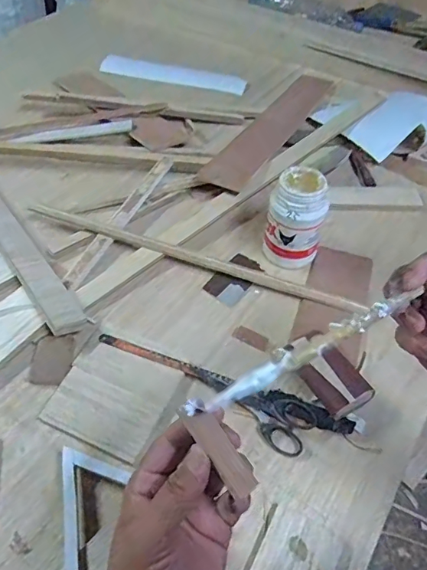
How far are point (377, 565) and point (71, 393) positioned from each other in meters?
0.997

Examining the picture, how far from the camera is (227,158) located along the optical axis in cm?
69.8

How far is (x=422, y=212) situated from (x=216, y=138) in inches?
15.50

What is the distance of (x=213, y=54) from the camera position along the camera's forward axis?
3.546 feet

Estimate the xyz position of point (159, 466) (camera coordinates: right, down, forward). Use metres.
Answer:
(-0.034, 0.113, 0.277)

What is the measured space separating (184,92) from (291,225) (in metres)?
0.487

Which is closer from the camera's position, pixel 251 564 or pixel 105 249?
pixel 251 564

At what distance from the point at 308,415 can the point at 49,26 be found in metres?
1.050

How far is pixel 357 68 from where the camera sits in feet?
3.051

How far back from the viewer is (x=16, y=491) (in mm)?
453

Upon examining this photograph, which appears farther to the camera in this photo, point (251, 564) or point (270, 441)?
point (270, 441)

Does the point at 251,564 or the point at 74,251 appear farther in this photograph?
the point at 74,251

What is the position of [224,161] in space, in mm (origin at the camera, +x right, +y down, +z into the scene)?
(17, -193, 694)

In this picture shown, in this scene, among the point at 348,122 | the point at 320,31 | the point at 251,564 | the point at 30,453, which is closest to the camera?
the point at 251,564

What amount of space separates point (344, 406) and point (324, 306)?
0.153 metres

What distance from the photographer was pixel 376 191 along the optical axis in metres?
0.754

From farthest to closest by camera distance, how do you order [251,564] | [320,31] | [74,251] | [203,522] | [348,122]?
[320,31] → [348,122] → [74,251] → [251,564] → [203,522]

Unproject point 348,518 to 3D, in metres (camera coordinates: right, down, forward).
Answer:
(0.136, 0.234, 0.447)

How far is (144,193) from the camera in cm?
69.4

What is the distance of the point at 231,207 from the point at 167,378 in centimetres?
30.1

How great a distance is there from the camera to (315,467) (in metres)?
0.474

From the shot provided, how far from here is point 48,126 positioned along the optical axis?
82.7cm

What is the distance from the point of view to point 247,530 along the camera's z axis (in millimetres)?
434
